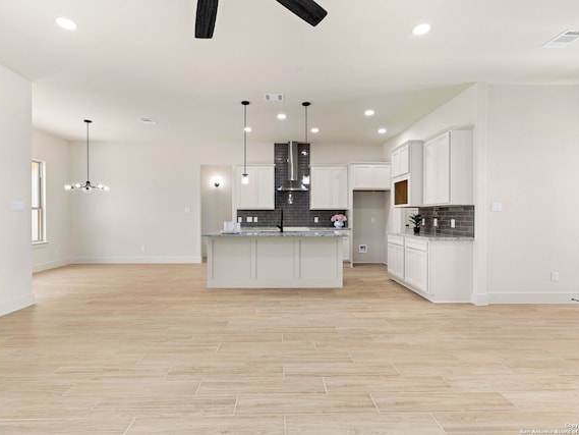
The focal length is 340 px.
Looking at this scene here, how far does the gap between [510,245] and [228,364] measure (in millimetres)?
4102

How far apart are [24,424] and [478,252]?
16.1ft

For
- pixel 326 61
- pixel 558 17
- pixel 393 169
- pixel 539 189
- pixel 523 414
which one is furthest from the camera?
pixel 393 169

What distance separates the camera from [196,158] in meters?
8.38

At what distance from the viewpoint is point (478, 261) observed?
458 centimetres

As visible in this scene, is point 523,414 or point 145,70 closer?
point 523,414

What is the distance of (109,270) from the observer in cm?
722

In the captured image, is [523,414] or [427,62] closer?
[523,414]

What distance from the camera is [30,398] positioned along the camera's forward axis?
7.00ft

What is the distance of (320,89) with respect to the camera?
4746 millimetres

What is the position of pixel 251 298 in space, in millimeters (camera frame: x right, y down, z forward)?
(-543, 1166, 4789)

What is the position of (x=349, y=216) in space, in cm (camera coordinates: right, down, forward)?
(142, -2, 802)

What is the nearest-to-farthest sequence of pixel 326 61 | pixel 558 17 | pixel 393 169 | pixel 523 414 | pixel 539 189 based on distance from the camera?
pixel 523 414 < pixel 558 17 < pixel 326 61 < pixel 539 189 < pixel 393 169

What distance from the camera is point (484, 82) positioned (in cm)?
456

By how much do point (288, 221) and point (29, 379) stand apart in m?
6.31

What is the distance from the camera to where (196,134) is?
296 inches

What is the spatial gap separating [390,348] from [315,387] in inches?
39.4

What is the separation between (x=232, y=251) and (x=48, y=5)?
148 inches

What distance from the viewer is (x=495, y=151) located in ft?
15.2

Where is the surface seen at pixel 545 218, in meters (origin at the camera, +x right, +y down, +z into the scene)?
(3.49, 0.01, 4.65)

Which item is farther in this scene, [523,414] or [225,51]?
[225,51]

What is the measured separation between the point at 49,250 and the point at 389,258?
738 centimetres

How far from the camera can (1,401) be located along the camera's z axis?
2094mm
